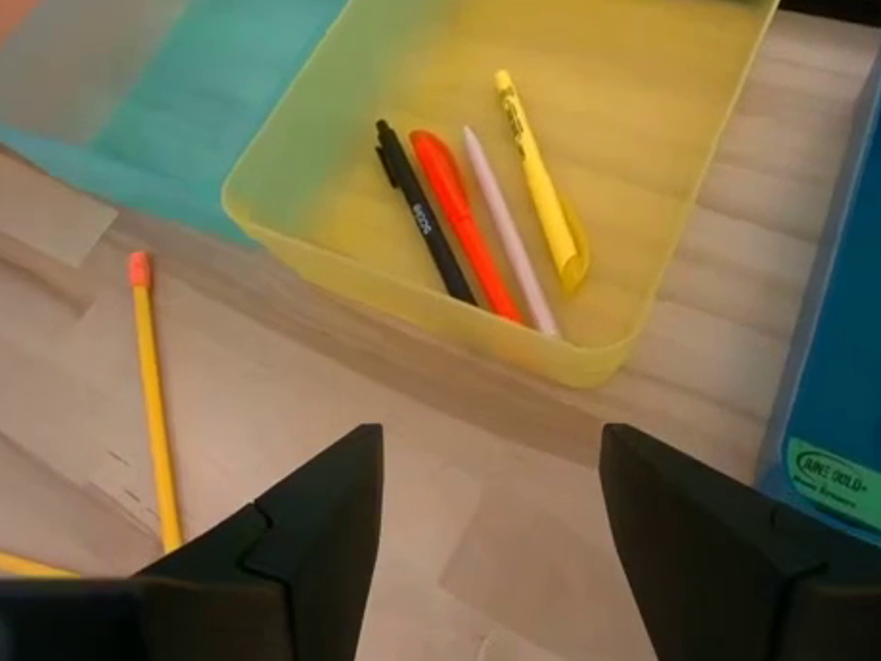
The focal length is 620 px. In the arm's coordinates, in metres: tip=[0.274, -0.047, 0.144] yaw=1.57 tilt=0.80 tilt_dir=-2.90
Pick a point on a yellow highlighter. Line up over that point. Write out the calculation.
Yellow highlighter: pixel (560, 223)
Spot straight below the gripper: (565, 537)
Offset right in the picture ≈ 0.009 m
Offset up in the picture ≈ 0.143 m
Picture right, in the arm's axes = (cos(yaw), sin(yaw)) = (cos(1.57), sin(1.57)) = (0.001, 1.000)
Picture up, in the arm's axes = (-sin(yaw), cos(yaw)) = (-1.000, 0.001)
Move = offset right · picture right + offset up · picture up = 0.009 · (0.001, 1.000) + 0.143 · (-1.000, 0.001) = (-0.143, 0.009) m
Goal = tip + move = (0.274, -0.047) + (-0.143, 0.009) = (0.131, -0.038) m
Length of the move = √((-0.143)² + 0.009²) = 0.143 m
Lined up to begin with (within 0.02 m)? 0.143 ≥ 0.02, so no
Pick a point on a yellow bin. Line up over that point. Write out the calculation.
Yellow bin: pixel (625, 60)
Spot straight below the gripper: (565, 537)
Offset right in the picture ≈ 0.051 m
Offset up in the picture ≈ 0.250 m
Picture right, in the arm's axes = (cos(yaw), sin(yaw)) = (cos(1.57), sin(1.57)) = (0.001, 1.000)
Picture up, in the arm's axes = (-sin(yaw), cos(yaw)) = (-1.000, 0.001)
Move = offset right · picture right + offset up · picture up = 0.051 · (0.001, 1.000) + 0.250 · (-1.000, 0.001) = (-0.250, 0.051) m
Goal = tip + move = (0.274, -0.047) + (-0.250, 0.051) = (0.024, 0.004) m
Length of the move = √((-0.250)² + 0.051²) = 0.255 m
Lined up to begin with (within 0.02 m)? 0.255 ≥ 0.02, so no
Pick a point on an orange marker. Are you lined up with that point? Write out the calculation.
Orange marker: pixel (433, 154)
Spot straight below the gripper: (565, 537)
Offset right in the picture ≈ -0.053 m
Offset up in the picture ≈ 0.192 m
Picture right, in the arm's axes = (cos(yaw), sin(yaw)) = (cos(1.57), sin(1.57)) = (0.001, 1.000)
Picture up, in the arm's axes = (-sin(yaw), cos(yaw)) = (-1.000, 0.001)
Move = offset right · picture right + offset up · picture up = -0.053 · (0.001, 1.000) + 0.192 · (-1.000, 0.001) = (-0.192, -0.053) m
Goal = tip + move = (0.274, -0.047) + (-0.192, -0.053) = (0.082, -0.100) m
Length of the move = √((-0.192)² + (-0.053)²) = 0.199 m
Lined up (within 0.02 m)? 0.199 ≥ 0.02, so no
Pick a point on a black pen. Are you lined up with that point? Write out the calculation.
Black pen: pixel (399, 171)
Spot straight below the gripper: (565, 537)
Offset right in the picture ≈ -0.073 m
Offset up in the picture ≈ 0.186 m
Picture right, in the arm's axes = (cos(yaw), sin(yaw)) = (cos(1.57), sin(1.57)) = (0.001, 1.000)
Picture up, in the arm's axes = (-sin(yaw), cos(yaw)) = (-1.000, 0.001)
Move = offset right · picture right + offset up · picture up = -0.073 · (0.001, 1.000) + 0.186 · (-1.000, 0.001) = (-0.186, -0.073) m
Goal = tip + move = (0.274, -0.047) + (-0.186, -0.073) = (0.088, -0.120) m
Length of the move = √((-0.186)² + (-0.073)²) = 0.200 m
Lined up (within 0.02 m)? 0.200 ≥ 0.02, so no
